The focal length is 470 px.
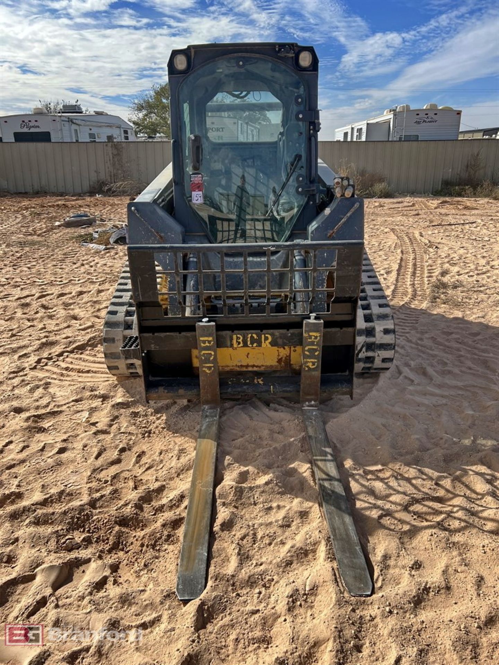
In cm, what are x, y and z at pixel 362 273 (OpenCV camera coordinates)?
(119, -62, 492)

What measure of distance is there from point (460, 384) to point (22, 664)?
3.81 meters

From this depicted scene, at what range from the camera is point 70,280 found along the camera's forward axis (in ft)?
25.9

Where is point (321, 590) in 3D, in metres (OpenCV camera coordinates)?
(0.36, 1.27, 2.32)

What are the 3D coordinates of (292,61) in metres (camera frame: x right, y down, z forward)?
(0.40, -2.50, 4.34)

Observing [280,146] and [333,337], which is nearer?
[333,337]

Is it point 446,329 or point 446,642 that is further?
point 446,329

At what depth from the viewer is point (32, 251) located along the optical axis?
1009 centimetres

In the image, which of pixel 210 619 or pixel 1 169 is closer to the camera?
pixel 210 619

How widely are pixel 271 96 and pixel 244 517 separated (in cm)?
379

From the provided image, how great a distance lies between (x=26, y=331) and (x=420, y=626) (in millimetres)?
5205

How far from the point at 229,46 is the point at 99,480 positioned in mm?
3847

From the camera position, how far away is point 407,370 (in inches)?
180

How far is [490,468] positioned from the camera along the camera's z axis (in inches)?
125

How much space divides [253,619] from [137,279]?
222 cm

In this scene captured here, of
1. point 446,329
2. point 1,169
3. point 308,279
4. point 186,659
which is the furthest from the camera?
point 1,169

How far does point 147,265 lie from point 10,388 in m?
2.15

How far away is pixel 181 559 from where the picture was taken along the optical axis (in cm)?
250

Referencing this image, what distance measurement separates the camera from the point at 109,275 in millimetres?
8172

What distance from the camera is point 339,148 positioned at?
61.5 ft

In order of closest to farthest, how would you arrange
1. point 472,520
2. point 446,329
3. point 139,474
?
point 472,520 < point 139,474 < point 446,329

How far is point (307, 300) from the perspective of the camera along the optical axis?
3.60 m

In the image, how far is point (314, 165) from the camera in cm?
457
